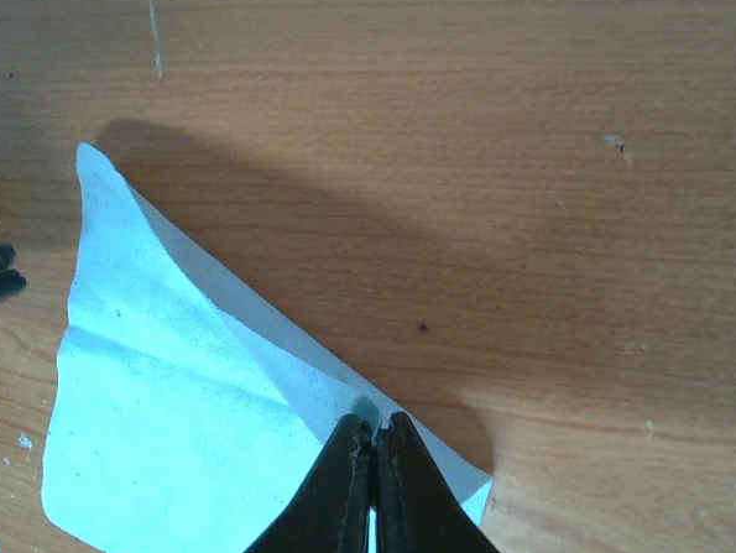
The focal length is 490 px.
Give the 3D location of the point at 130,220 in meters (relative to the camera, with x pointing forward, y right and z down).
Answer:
(0.147, -0.073, -0.017)

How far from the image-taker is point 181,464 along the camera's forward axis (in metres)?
0.150

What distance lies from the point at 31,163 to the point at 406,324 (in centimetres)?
13.7

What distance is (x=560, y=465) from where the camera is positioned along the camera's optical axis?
119 millimetres

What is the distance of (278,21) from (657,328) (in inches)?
4.87

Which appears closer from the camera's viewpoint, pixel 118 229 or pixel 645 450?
pixel 645 450

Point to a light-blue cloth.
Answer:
(171, 405)

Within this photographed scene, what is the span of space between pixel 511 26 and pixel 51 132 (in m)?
0.145

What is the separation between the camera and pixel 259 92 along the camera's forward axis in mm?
134

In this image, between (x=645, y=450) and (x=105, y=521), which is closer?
(x=645, y=450)

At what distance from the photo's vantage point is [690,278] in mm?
107

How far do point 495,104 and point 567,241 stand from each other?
0.122ft

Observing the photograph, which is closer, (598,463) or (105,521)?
(598,463)

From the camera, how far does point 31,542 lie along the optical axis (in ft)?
0.567

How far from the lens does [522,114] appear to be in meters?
0.115

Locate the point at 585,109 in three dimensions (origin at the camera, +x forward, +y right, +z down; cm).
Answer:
(11.1, 5.0, -3.9)

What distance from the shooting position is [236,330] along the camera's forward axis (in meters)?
0.139

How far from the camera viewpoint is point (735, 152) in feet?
0.337
